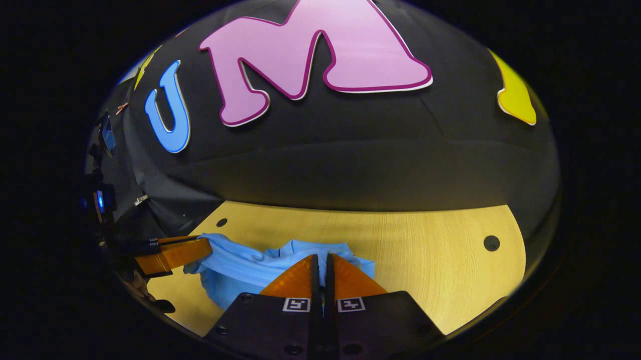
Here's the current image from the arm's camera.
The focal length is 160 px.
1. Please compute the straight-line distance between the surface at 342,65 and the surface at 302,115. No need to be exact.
109 millimeters.
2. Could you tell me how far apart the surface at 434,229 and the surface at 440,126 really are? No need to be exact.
251 millimeters.
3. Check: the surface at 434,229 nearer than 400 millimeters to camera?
Yes.
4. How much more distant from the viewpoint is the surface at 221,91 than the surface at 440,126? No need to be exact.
30 millimeters.
